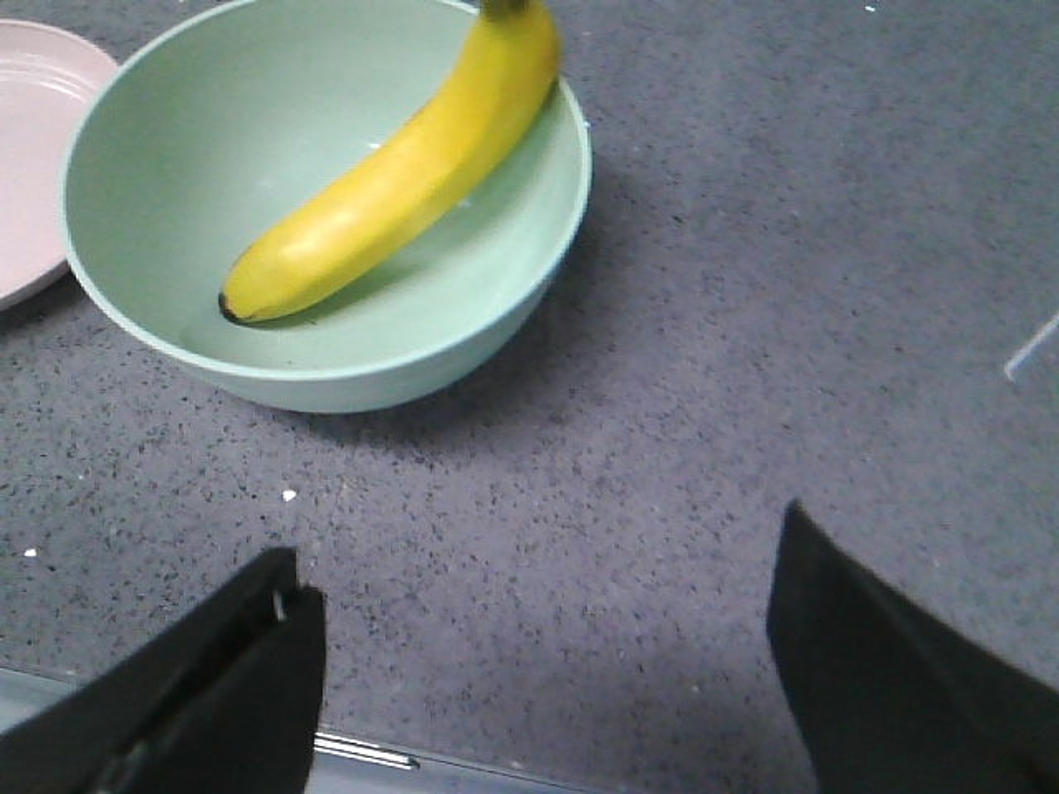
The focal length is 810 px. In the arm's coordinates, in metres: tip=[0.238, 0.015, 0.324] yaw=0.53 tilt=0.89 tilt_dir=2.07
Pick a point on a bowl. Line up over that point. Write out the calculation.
Bowl: at (244, 108)
Spot straight below the gripper: (527, 760)
Offset right in the picture ≈ -0.123 m
Offset up in the picture ≈ 0.261 m
Picture right, in the arm's axes = (cos(yaw), sin(yaw)) = (cos(0.53), sin(0.53)) = (0.863, 0.506)
Picture up, in the arm's axes = (-sin(yaw), cos(yaw)) = (-0.506, 0.863)
Move = offset right · picture right + offset up · picture up = -0.123 · (0.863, 0.506) + 0.261 · (-0.506, 0.863) = (-0.238, 0.163) m
New position = tip + move = (0.238, 0.015) + (-0.238, 0.163) = (0.000, 0.178) m
Distance to move = √((-0.238)² + 0.163²) = 0.288 m
Lined up already (within 0.02 m)? 0.288 ≥ 0.02, so no
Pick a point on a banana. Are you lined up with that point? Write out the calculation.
Banana: at (391, 197)
Spot straight below the gripper: (527, 760)
Offset right in the picture ≈ -0.054 m
Offset up in the picture ≈ 0.205 m
Picture right, in the arm's axes = (cos(yaw), sin(yaw)) = (cos(0.53), sin(0.53)) = (0.863, 0.506)
Picture up, in the arm's axes = (-sin(yaw), cos(yaw)) = (-0.506, 0.863)
Move = offset right · picture right + offset up · picture up = -0.054 · (0.863, 0.506) + 0.205 · (-0.506, 0.863) = (-0.150, 0.150) m
New position = tip + move = (0.238, 0.015) + (-0.150, 0.150) = (0.088, 0.165) m
Distance to move = √((-0.150)² + 0.150²) = 0.212 m
Lined up (within 0.02 m)? 0.212 ≥ 0.02, so no
